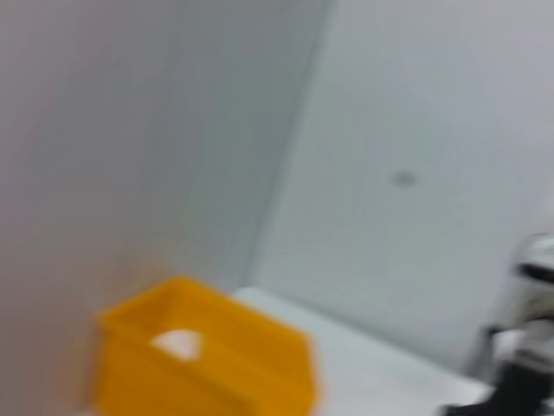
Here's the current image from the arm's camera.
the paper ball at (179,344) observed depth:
60.5 centimeters
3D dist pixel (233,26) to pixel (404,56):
33.1 centimeters
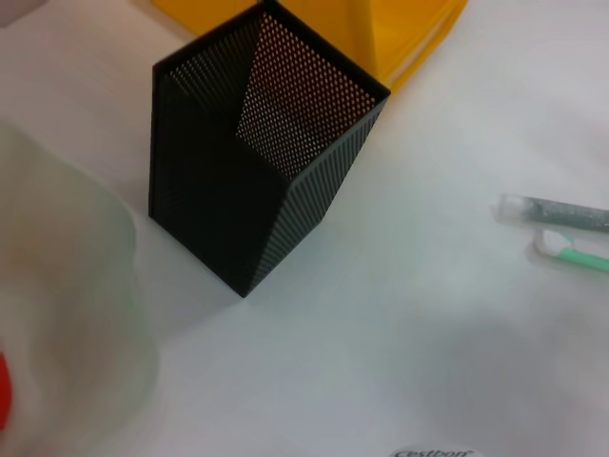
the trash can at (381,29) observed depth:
42.6 centimeters
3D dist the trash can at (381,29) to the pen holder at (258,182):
25.0 centimeters
